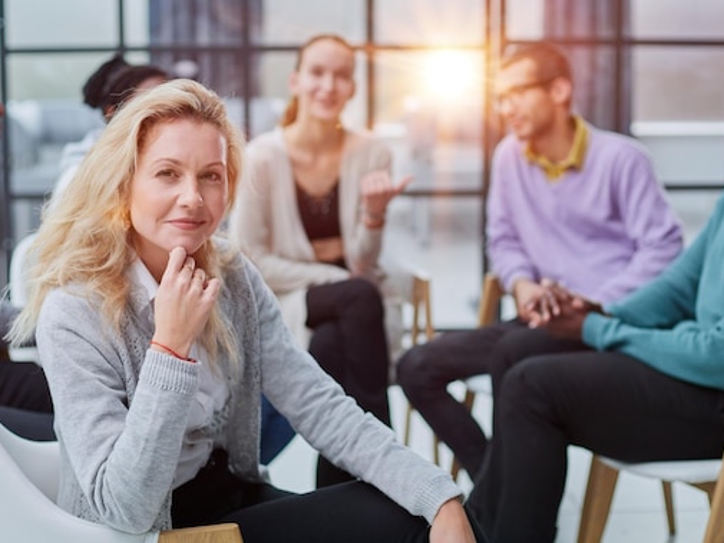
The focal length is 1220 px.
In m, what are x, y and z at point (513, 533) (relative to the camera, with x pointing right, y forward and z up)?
(0.30, 2.38, -0.51)

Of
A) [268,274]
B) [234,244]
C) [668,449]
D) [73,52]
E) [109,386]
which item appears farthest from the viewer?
[73,52]

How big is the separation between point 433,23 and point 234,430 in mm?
2983

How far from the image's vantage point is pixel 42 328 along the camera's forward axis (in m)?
1.60

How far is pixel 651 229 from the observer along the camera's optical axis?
3183 millimetres

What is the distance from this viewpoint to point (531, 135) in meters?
3.33

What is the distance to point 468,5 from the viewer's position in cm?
455

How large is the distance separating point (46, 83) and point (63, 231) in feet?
9.79

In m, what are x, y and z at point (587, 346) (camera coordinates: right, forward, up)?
(0.53, 2.85, -0.18)

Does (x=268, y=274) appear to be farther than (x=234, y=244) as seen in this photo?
Yes

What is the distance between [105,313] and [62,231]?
17cm

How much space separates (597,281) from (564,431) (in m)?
0.91

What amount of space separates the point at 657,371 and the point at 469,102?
92.5 inches

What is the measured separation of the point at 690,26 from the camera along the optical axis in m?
4.64

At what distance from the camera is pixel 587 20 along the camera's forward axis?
179 inches

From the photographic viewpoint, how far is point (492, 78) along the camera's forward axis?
4.54 meters

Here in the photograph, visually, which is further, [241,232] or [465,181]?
[465,181]

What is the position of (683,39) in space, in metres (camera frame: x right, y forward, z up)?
(1.22, 4.59, 0.88)

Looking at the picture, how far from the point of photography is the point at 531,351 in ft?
9.38

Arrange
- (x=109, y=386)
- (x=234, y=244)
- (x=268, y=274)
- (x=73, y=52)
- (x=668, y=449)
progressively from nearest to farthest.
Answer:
(x=109, y=386) < (x=234, y=244) < (x=668, y=449) < (x=268, y=274) < (x=73, y=52)

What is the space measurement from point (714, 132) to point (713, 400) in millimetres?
2680

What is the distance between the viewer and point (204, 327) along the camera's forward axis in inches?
66.8

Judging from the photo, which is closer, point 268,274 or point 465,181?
point 268,274
